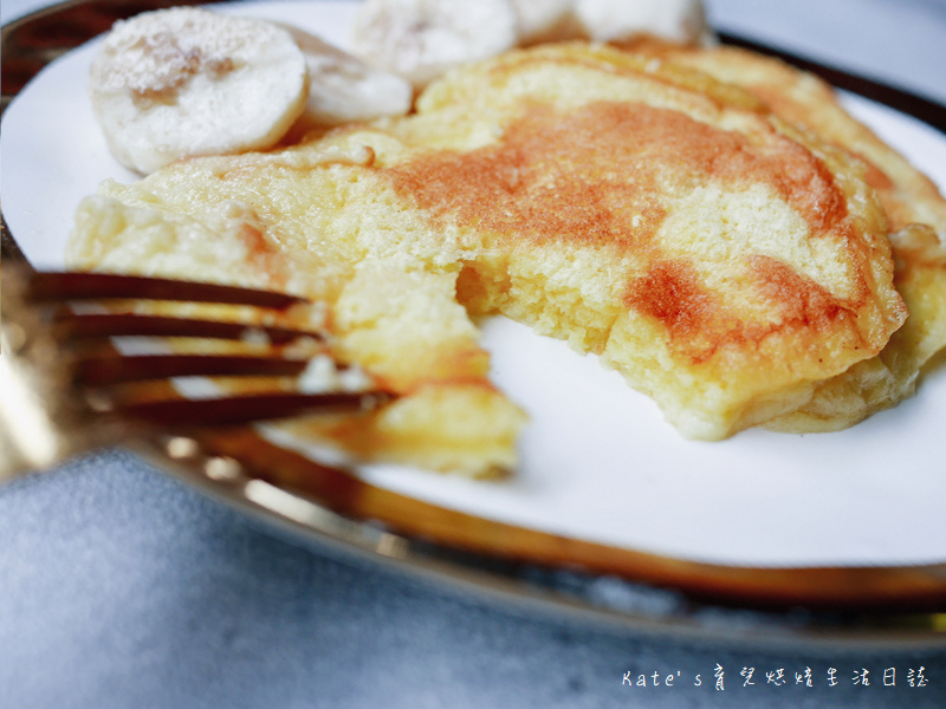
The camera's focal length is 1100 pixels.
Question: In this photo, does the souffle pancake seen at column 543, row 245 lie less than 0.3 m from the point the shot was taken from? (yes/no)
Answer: Yes

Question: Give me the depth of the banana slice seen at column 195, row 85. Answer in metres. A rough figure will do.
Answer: 0.16 m

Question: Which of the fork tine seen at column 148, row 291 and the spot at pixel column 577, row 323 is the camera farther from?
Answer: The spot at pixel column 577, row 323

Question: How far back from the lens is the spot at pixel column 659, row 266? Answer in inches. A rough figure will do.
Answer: 6 in

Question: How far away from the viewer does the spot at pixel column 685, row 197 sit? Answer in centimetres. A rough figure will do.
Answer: 16 cm

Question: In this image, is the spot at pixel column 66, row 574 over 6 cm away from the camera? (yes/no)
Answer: Yes

